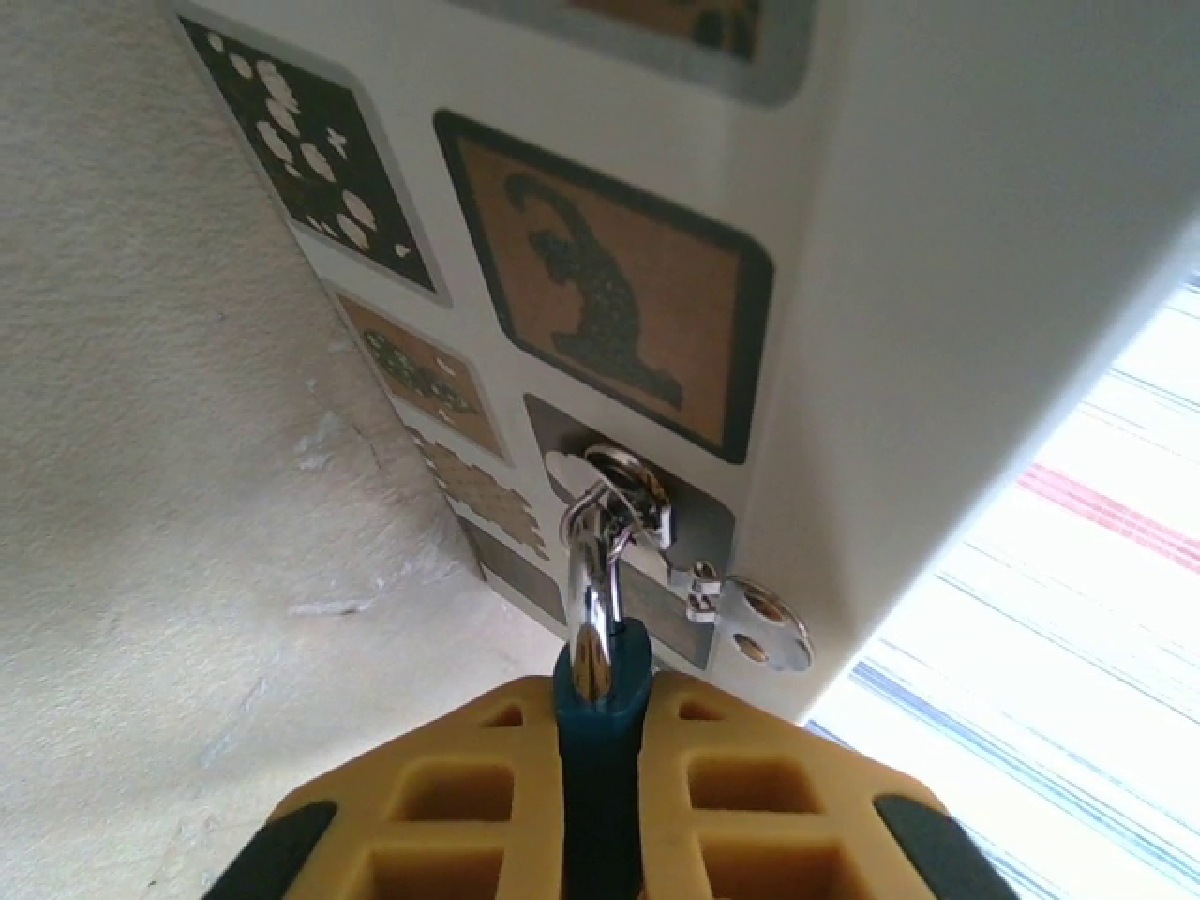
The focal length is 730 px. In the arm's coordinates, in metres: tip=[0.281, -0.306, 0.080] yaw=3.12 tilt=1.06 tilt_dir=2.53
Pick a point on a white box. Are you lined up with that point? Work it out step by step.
White box: pixel (938, 280)
Spot straight below the gripper: (272, 484)
Offset right in the picture ≈ 0.017 m
Offset up in the picture ≈ 0.066 m
Picture right, in the arm's axes = (cos(yaw), sin(yaw)) = (cos(3.12), sin(3.12)) = (-1.000, 0.022)
Picture up, in the arm's axes = (-sin(yaw), cos(yaw)) = (-0.022, -1.000)
Move = offset right × picture right + offset up × picture up = 0.017 × (-1.000, 0.022) + 0.066 × (-0.022, -1.000) = (-0.018, -0.066) m
New position = tip + move = (0.281, -0.306) + (-0.018, -0.066) = (0.263, -0.372) m
Distance to move = √((-0.018)² + (-0.066)²) = 0.068 m
Lined up (within 0.02 m)? 0.068 ≥ 0.02, so no
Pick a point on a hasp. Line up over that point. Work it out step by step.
Hasp: pixel (743, 619)
Spot straight below the gripper: (272, 484)
Offset right in the picture ≈ 0.021 m
Offset up in the picture ≈ 0.001 m
Picture right, in the arm's axes = (cos(yaw), sin(yaw)) = (cos(3.12), sin(3.12)) = (-1.000, 0.022)
Picture up, in the arm's axes = (-sin(yaw), cos(yaw)) = (-0.022, -1.000)
Move = offset right × picture right + offset up × picture up = 0.021 × (-1.000, 0.022) + 0.001 × (-0.022, -1.000) = (-0.021, -0.001) m
New position = tip + move = (0.281, -0.306) + (-0.021, -0.001) = (0.260, -0.307) m
Distance to move = √((-0.021)² + (-0.001)²) = 0.021 m
Lined up to begin with (within 0.02 m)? 0.021 ≥ 0.02, so no
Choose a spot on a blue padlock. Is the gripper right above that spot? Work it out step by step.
Blue padlock: pixel (602, 790)
Spot straight below the gripper: (272, 484)
Offset right in the picture ≈ -0.009 m (measured parallel to the ground, though from here the point appears right of the landing spot)
Offset up in the picture ≈ 0.012 m (measured parallel to the ground, though from here the point appears below the landing spot)
Picture right, in the arm's axes = (cos(yaw), sin(yaw)) = (cos(3.12), sin(3.12)) = (-1.000, 0.022)
Picture up, in the arm's axes = (-sin(yaw), cos(yaw)) = (-0.022, -1.000)
Move = offset right × picture right + offset up × picture up = -0.009 × (-1.000, 0.022) + 0.012 × (-0.022, -1.000) = (0.009, -0.012) m
New position = tip + move = (0.281, -0.306) + (0.009, -0.012) = (0.290, -0.318) m
Distance to move = √(0.009² + (-0.012)²) = 0.015 m
Lined up (within 0.02 m)? 0.015 < 0.02, so yes
